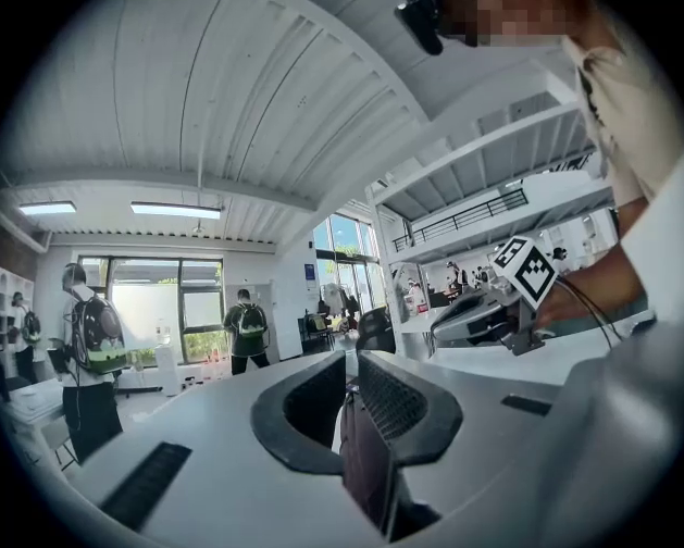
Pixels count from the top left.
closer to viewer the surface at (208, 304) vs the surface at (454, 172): The surface at (454, 172).
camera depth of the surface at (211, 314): 3.06 m.
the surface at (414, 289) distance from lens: 1.03 m.
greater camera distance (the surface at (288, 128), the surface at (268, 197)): The surface at (268, 197).
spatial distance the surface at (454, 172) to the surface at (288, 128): 1.56 m.
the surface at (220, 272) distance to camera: 3.35 m.
